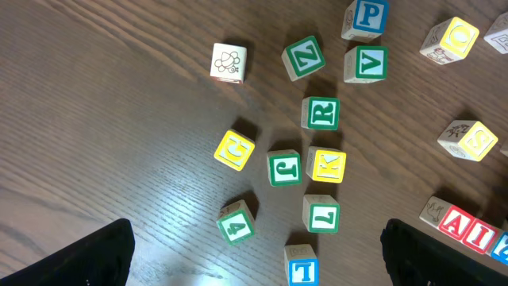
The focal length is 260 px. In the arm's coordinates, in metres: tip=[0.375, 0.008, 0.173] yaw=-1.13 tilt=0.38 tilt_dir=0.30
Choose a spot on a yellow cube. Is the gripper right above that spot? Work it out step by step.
Yellow cube: pixel (235, 148)
Going straight down, the gripper lands at: (245, 166)
Gap right in the image ≈ -0.010 m
Gap up in the image ≈ 0.017 m
Image right, in the arm's axes = (cos(yaw), sin(yaw)) = (cos(-1.13), sin(-1.13)) = (0.427, -0.904)
Image up, in the arm's axes = (-sin(yaw), cos(yaw)) = (0.904, 0.427)
Move = gap right × image right + gap up × image up = -0.010 × (0.427, -0.904) + 0.017 × (0.904, 0.427) = (0.011, 0.016) m
New position = tip + move = (0.375, 0.008) + (0.011, 0.016) = (0.386, 0.024) m
Length of the move = √(0.011² + 0.016²) = 0.019 m
Lined up (within 0.02 m)? 0.019 < 0.02, so yes
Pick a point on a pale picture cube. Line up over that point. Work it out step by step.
Pale picture cube: pixel (468, 140)
Going straight down, the gripper lands at: (245, 166)
Gap right in the image ≈ 0.218 m
Gap up in the image ≈ 0.026 m
Image right, in the arm's axes = (cos(yaw), sin(yaw)) = (cos(-1.13), sin(-1.13)) = (0.427, -0.904)
Image up, in the arm's axes = (-sin(yaw), cos(yaw)) = (0.904, 0.427)
Move = gap right × image right + gap up × image up = 0.218 × (0.427, -0.904) + 0.026 × (0.904, 0.427) = (0.117, -0.186) m
New position = tip + move = (0.375, 0.008) + (0.117, -0.186) = (0.492, -0.178) m
Length of the move = √(0.117² + (-0.186)²) = 0.220 m
Lined up before moving (within 0.02 m)? 0.220 ≥ 0.02, so no
